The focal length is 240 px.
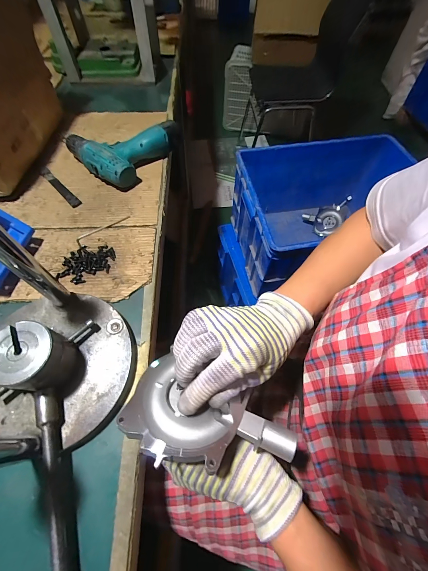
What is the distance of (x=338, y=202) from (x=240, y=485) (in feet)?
3.652

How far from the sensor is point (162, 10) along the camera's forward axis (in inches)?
42.49

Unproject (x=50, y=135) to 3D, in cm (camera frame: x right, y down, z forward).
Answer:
(-38.4, -35.1, 55.9)

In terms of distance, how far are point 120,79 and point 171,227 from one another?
60.2 centimetres

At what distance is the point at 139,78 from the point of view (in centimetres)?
73.6

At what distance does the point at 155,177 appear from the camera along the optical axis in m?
0.498

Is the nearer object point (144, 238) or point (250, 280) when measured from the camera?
point (144, 238)

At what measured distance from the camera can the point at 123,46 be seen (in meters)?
0.739

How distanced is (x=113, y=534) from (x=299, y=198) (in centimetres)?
107.3

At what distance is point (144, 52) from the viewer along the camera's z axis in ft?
2.246

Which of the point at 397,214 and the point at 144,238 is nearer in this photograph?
the point at 397,214

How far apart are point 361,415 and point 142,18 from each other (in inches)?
38.04

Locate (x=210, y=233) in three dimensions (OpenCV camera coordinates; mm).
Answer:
(-23, -296, 1392)

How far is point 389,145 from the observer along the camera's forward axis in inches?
34.28

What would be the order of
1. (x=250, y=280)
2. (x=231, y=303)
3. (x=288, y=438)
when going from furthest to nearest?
1. (x=231, y=303)
2. (x=250, y=280)
3. (x=288, y=438)

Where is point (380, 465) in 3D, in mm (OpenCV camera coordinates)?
(112, 121, 163)

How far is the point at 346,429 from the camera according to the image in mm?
192

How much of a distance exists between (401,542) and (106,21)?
177.0cm

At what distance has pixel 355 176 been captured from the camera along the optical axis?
37.78 inches

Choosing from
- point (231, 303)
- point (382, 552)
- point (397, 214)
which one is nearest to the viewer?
point (382, 552)

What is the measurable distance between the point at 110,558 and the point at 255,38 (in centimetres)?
208.0

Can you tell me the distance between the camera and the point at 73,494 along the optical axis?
0.238 meters

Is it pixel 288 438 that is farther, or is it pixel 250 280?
pixel 250 280
